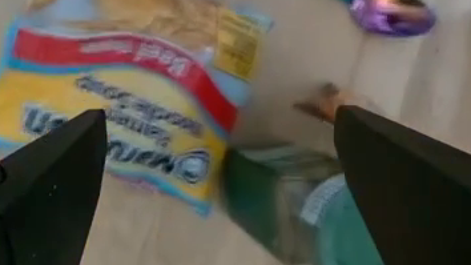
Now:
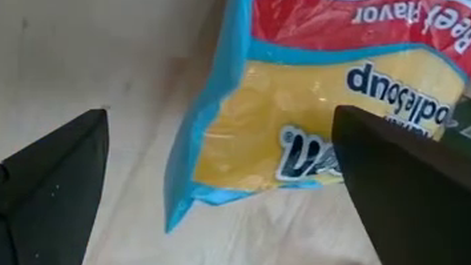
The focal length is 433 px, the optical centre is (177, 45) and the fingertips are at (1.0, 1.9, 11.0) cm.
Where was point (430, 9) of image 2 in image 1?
[137, 45]
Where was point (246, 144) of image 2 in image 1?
[3, 111]
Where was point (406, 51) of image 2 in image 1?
[122, 69]
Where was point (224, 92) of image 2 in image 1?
out of view
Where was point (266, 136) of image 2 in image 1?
[15, 108]
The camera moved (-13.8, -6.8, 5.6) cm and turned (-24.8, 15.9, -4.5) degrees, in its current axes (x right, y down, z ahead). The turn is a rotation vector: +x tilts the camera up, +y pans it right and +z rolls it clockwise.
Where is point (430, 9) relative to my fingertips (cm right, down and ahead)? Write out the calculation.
Same point in image 1: (137, 45)
Lens distortion: small
Corrected for the turn = (137, 45) rotated by (24.8, -15.9, 4.5) degrees = (4, -173)
Parallax in x = 4 - 430 = -426 px
Pixels from centre = 4 - 177 = -173 px
Depth = (focal length * move right - pixels from centre * move ahead) / parallax = (433 * (-13.8) - (-173) * 5.6) / (-426) = (-5975.4 - (-968.8)) / (-426) = -5006.6 / (-426) = 11.8 cm
Right of the camera = (x - centre x) * depth / focal length = (430 - 177) * 11.8 / 433 = 6.9 cm
Down from the camera = (y - centre y) * depth / focal length = (9 - 45) * 11.8 / 433 = -1.0 cm
Offset = (right, down, depth) - fingertips = (6.9, -1.0, 11.8) - (1.0, 1.9, 11.0) = (5.9, -2.9, 0.8) cm
Between the fingers? no
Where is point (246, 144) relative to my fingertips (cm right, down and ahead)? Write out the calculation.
Same point in image 1: (3, 111)
Lens distortion: small
Corrected for the turn = (3, 111) rotated by (24.8, -15.9, 4.5) degrees = (-169, -110)
Parallax in x = -169 - 246 = -415 px
Pixels from centre = -169 - 177 = -346 px
Depth = (focal length * move right - pixels from centre * move ahead) / parallax = (433 * (-13.8) - (-346) * 5.6) / (-415) = (-5975.4 - (-1937.6)) / (-415) = -4037.8 / (-415) = 9.7 cm
Right of the camera = (x - centre x) * depth / focal length = (246 - 177) * 9.7 / 433 = 1.5 cm
Down from the camera = (y - centre y) * depth / focal length = (144 - 45) * 9.7 / 433 = 2.2 cm
Offset = (right, down, depth) - fingertips = (1.5, 2.2, 9.7) - (1.0, 1.9, 11.0) = (0.5, 0.3, -1.3) cm
Between the fingers? yes
